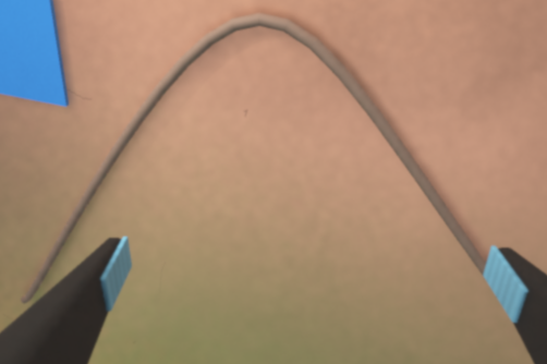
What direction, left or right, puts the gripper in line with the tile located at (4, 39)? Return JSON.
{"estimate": "left"}
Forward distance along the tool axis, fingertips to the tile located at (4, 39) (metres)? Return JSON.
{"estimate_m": 0.085}
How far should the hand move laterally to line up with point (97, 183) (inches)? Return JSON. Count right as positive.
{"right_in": -3.9}
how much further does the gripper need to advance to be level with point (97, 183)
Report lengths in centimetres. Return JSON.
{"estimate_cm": 8.8}
